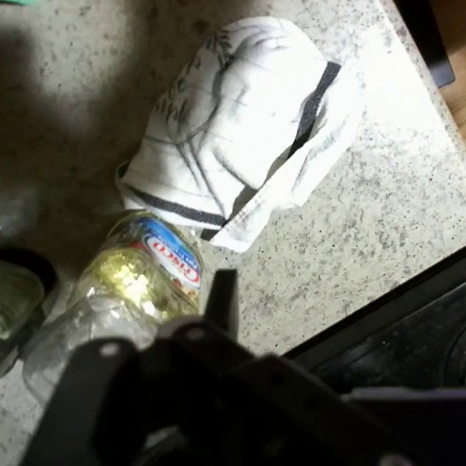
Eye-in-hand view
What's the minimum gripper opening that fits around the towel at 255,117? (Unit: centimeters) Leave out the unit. 21.3
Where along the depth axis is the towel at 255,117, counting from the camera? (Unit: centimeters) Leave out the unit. 42.1
